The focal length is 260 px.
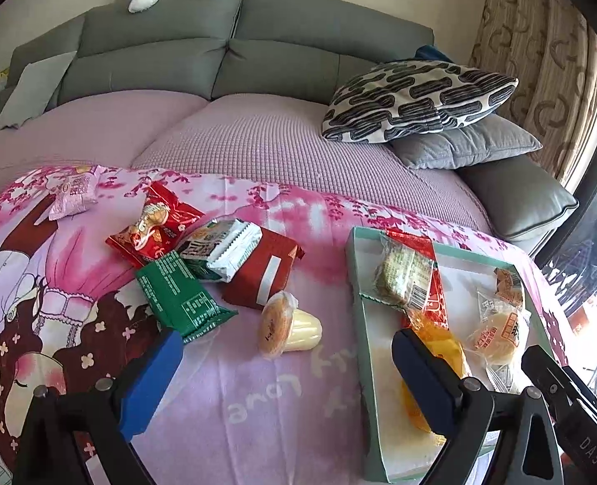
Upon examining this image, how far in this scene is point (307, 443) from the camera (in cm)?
13.0

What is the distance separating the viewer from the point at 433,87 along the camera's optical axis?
0.36 metres

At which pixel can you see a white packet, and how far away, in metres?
(220,251), 0.179 metres

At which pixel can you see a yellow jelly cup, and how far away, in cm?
[291, 330], 15.8 cm

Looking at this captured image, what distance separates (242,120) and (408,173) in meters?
0.35

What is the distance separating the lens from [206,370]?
0.15 meters

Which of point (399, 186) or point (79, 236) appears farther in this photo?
point (399, 186)

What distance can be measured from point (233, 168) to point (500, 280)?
415mm

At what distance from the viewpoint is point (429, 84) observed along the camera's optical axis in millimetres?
368

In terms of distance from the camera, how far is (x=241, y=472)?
10.7cm

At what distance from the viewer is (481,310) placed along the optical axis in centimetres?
21.9

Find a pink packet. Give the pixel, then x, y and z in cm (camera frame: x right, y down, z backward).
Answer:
[74, 192], at (-24.5, -6.1, -19.8)

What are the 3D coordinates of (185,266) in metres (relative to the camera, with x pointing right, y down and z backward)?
(-0.086, 0.018, -0.181)

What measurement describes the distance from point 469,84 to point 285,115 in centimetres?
39.9

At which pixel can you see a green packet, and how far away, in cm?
(180, 292), 16.6 cm

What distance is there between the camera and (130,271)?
0.19 metres

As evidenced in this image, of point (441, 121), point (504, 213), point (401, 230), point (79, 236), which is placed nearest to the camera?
point (79, 236)

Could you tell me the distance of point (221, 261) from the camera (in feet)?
0.57

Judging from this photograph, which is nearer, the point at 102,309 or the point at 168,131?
the point at 102,309

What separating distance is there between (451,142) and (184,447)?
2.018 feet

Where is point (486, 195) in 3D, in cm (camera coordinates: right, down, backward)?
(43.9, -11.5, -47.4)

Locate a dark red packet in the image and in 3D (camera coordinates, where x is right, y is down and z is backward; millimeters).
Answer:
(264, 267), at (-27, 20, -202)

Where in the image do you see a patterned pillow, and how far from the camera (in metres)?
(416,96), 0.385 metres
